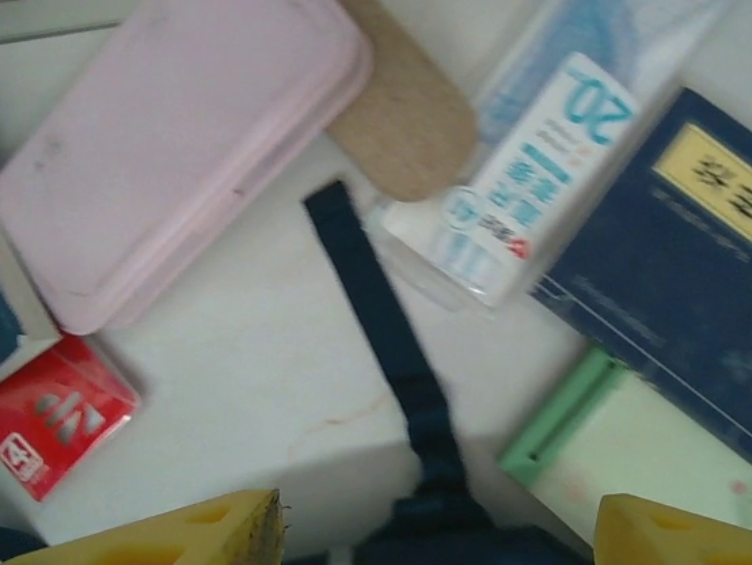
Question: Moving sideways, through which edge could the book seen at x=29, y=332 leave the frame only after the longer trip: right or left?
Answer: Right

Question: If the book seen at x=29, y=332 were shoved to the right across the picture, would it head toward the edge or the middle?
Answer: The middle

